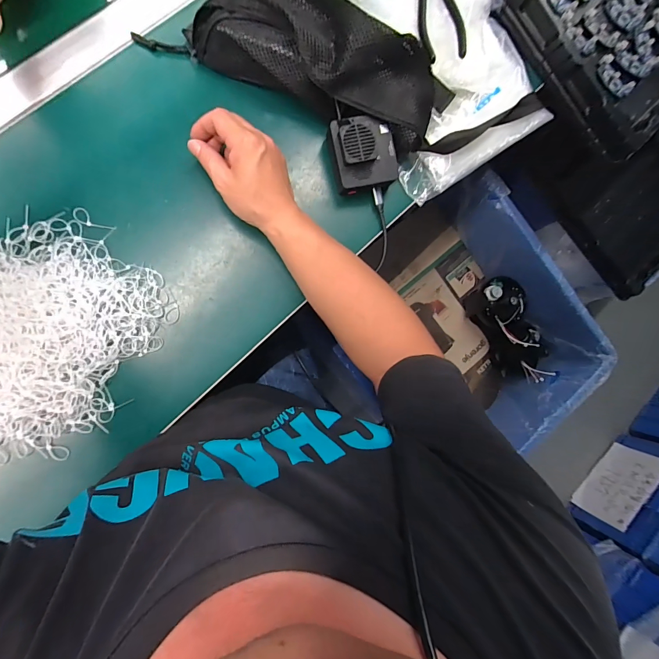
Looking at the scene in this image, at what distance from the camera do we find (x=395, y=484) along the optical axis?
0.763ft

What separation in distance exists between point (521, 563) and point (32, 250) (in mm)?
502

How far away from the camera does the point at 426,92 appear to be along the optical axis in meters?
0.42

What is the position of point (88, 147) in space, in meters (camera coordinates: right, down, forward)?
(-0.272, -0.205, 0.407)

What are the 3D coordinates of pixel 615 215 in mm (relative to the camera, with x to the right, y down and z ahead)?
(581, -232, 732)

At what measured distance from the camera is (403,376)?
367 mm

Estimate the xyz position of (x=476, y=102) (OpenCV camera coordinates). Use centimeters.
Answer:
(18.9, -29.2, 46.3)

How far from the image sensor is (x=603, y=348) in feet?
2.36

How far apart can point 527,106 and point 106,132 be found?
0.52 metres

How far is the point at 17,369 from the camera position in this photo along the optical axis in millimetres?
350

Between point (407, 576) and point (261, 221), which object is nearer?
point (407, 576)

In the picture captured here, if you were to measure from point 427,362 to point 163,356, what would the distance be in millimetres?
294

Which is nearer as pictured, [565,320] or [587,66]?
[587,66]

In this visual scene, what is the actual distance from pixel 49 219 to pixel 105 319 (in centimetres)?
12.4

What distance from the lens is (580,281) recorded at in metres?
0.82

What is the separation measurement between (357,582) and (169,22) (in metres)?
0.58

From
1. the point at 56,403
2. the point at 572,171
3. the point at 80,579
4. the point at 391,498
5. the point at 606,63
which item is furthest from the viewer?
the point at 572,171

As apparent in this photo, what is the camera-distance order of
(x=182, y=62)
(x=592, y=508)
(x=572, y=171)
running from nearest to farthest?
(x=182, y=62) < (x=572, y=171) < (x=592, y=508)

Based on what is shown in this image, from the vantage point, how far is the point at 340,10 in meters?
0.39

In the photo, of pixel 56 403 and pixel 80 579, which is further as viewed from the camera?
pixel 56 403

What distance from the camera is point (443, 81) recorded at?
435mm

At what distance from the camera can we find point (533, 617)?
0.18 meters

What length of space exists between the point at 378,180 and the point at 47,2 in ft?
1.37
